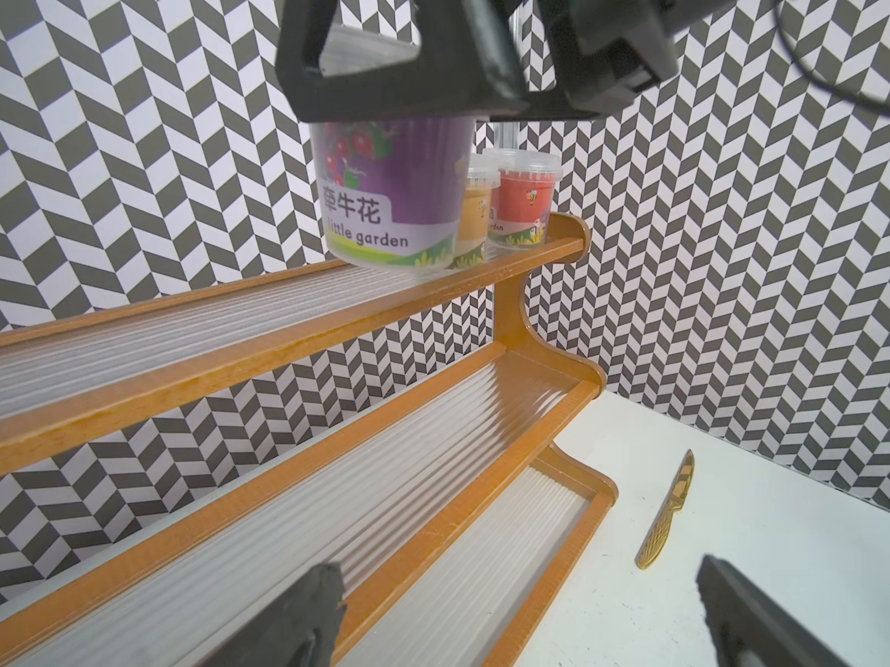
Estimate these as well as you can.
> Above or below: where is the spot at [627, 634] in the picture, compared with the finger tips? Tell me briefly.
The spot at [627, 634] appears below the finger tips in the picture.
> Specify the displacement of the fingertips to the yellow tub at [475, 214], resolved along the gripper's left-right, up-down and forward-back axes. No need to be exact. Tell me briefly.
Roughly 14 millimeters left, 54 millimeters up and 198 millimeters forward.
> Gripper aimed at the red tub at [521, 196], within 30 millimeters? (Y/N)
N
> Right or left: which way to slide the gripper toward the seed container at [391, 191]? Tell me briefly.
Pretty sure it's left.
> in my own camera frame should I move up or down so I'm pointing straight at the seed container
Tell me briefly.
It's up.
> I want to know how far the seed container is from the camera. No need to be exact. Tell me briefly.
It's roughly 131 millimeters from the lens.
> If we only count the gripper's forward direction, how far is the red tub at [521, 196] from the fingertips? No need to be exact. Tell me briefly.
Estimated 246 millimeters.
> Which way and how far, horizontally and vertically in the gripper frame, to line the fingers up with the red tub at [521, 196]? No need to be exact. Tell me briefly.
Move 20 millimeters right and 60 millimeters up.
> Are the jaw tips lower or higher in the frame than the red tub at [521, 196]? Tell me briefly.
In the frame, the jaw tips appear lower than the red tub at [521, 196].
